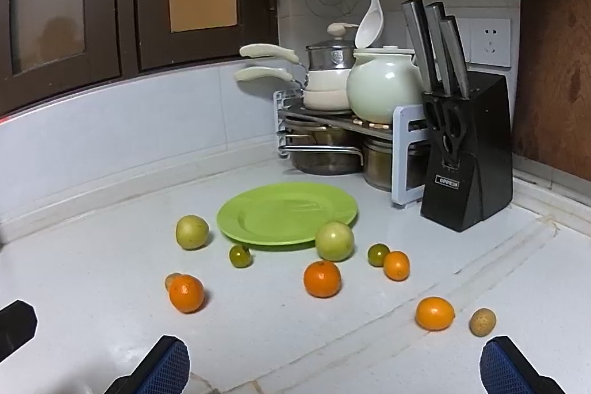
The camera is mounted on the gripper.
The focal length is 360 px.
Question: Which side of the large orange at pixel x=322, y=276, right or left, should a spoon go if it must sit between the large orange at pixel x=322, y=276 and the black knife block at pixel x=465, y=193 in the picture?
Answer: Right.

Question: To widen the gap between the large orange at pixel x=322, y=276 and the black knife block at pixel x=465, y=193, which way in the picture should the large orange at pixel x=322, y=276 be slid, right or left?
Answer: Left.

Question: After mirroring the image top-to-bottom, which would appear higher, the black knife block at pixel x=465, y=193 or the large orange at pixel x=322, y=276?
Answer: The large orange.

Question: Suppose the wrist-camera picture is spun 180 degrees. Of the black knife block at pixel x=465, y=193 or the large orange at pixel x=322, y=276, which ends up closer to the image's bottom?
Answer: The black knife block.

